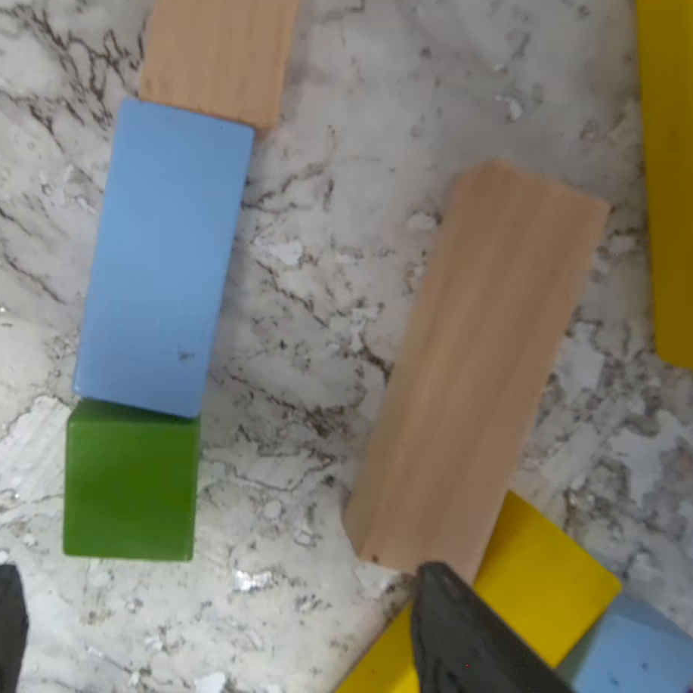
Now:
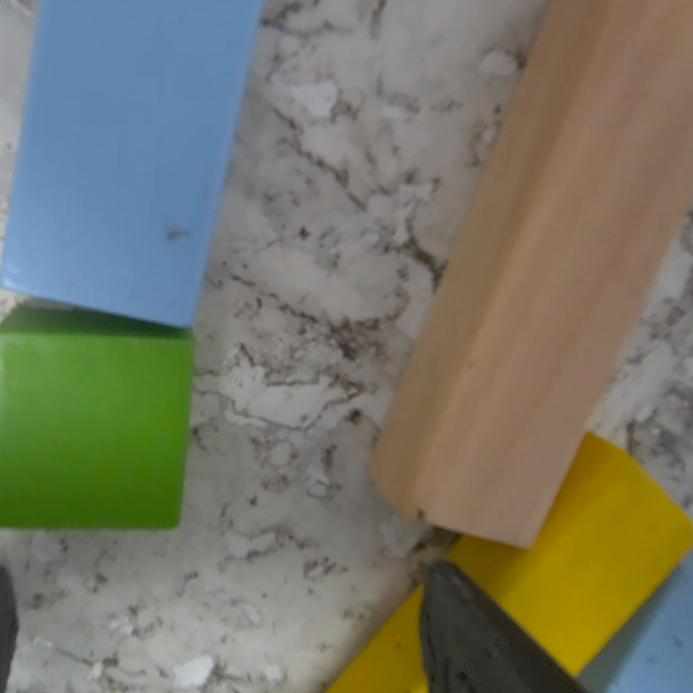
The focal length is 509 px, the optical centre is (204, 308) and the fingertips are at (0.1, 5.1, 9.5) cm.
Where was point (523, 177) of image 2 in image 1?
[436, 307]
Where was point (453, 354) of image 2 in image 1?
[392, 434]
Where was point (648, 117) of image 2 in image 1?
[524, 264]
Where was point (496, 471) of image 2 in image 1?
[434, 526]
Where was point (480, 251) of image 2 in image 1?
[409, 359]
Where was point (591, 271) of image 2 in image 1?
[494, 373]
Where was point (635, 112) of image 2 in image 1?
[514, 261]
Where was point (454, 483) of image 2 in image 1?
[400, 535]
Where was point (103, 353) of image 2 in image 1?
[136, 434]
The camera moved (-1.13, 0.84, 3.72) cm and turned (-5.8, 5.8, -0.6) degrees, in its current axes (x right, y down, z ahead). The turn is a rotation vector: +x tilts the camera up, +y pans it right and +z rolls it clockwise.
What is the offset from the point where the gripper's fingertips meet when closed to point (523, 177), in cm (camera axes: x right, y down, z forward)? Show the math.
Match in image 1: (436, 307)
Lens distortion: small
Without the rotation = (436, 307) rotated by (5.8, -5.8, 0.6) degrees = (378, 258)
Parallax in x = 378 − 523 = -145 px
Pixels from centre = 378 − 204 = 174 px
Depth = (focal length × move right − pixels from centre × move ahead) ÷ parallax = (509 × (-1.13) − 174 × 3.72) ÷ (-145) = (-575.17 − 647.28) ÷ (-145) = -1222.45 ÷ (-145) = 8.4 cm
Right of the camera ≈ 5.3 cm
Down from the camera ≈ -2.0 cm
From the fingertips = (right, down, depth) − fingertips = (5.3, -2.0, 8.4) − (0.1, 5.1, 9.5) = (5.2, -7.1, -1.1) cm
Would closing now pinch that exact spot? no
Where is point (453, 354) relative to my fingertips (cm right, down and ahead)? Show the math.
Match in image 1: (392, 434)
Lens distortion: small
Without the rotation = (392, 434) rotated by (5.8, -5.8, 0.6) degrees = (331, 379)
Parallax in x = 331 − 453 = -122 px
Pixels from centre = 331 − 204 = 127 px
Depth = (focal length × move right − pixels from centre × move ahead) ÷ parallax = (509 × (-1.13) − 127 × 3.72) ÷ (-122) = (-575.17 − 472.44) ÷ (-122) = -1047.61 ÷ (-122) = 8.6 cm
Right of the camera = (x − centre x) × depth ÷ focal length = (453 − 204) × 8.6 ÷ 509 = 4.2 cm
Down from the camera = (y − centre y) × depth ÷ focal length = (354 − 308) × 8.6 ÷ 509 = 0.8 cm
From the fingertips = (right, down, depth) − fingertips = (4.2, 0.8, 8.6) − (0.1, 5.1, 9.5) = (4.1, -4.3, -0.9) cm
Would closing now pinch that exact spot? no
